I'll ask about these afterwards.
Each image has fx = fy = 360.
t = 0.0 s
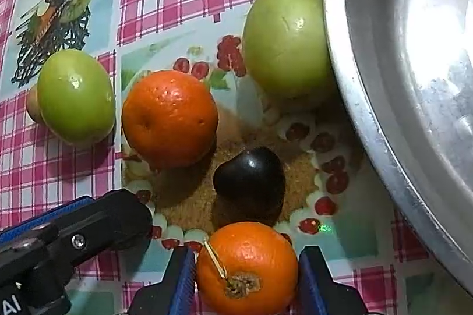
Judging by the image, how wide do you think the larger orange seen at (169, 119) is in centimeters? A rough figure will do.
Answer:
4 centimeters
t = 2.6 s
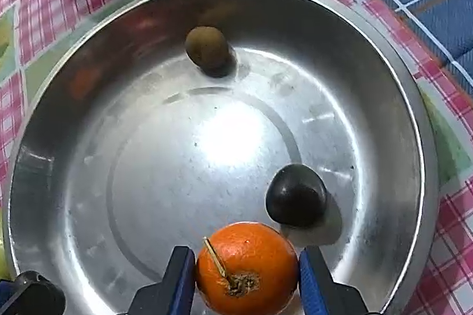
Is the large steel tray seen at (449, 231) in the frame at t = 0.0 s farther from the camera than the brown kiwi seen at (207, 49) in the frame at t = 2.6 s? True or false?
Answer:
false
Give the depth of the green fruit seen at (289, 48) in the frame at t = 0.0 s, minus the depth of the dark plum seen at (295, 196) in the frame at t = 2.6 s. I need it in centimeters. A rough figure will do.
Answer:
-4 centimeters
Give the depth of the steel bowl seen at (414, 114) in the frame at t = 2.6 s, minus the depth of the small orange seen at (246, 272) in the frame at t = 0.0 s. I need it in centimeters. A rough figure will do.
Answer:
3 centimeters
